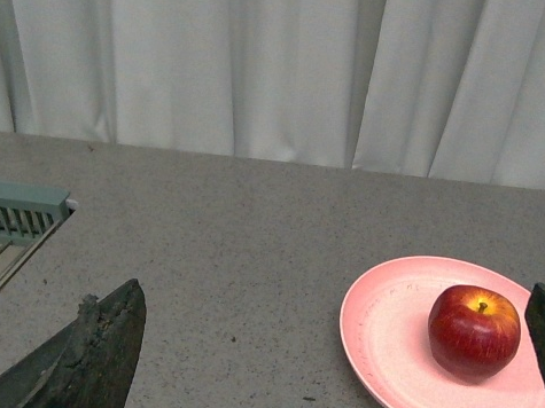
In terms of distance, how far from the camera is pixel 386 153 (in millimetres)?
738

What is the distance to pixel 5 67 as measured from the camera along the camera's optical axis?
78.6 cm

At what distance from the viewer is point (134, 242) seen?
57.4 centimetres

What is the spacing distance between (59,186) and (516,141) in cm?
69.7

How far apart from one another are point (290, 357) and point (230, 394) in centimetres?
6.9

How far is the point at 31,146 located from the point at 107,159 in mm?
143

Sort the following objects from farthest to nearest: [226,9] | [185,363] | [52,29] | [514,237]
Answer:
[52,29] → [226,9] → [514,237] → [185,363]

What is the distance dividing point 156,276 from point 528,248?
47.9 centimetres

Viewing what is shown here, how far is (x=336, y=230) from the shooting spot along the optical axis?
23.95 inches

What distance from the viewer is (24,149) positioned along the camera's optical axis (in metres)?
0.769

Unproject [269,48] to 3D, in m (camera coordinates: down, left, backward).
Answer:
(-0.230, 0.005, -0.684)

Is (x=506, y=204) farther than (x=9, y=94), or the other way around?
(x=9, y=94)

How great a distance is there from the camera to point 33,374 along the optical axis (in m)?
0.070

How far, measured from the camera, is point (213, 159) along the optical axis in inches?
30.21

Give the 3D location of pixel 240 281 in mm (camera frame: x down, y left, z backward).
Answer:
(88, 36, -518)

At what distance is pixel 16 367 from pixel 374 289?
45.3 centimetres

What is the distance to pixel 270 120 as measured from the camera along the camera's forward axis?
2.447 feet

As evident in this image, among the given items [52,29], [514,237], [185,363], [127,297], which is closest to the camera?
[127,297]

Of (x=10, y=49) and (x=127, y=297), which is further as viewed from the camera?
(x=10, y=49)

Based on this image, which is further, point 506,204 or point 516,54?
point 506,204

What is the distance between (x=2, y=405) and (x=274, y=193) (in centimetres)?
62.4

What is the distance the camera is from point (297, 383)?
0.405 m

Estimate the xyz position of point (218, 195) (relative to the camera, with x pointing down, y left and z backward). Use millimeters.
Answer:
(-12, 78, -673)
